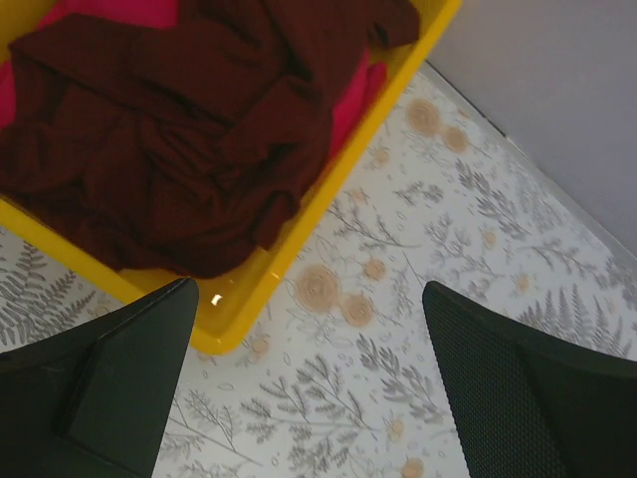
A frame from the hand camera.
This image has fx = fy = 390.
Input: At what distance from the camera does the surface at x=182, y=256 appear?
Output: 10.4 inches
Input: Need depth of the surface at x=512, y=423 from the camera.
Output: 3.3 inches
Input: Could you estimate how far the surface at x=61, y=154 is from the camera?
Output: 9.6 inches
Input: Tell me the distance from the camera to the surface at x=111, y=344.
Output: 3.5 inches
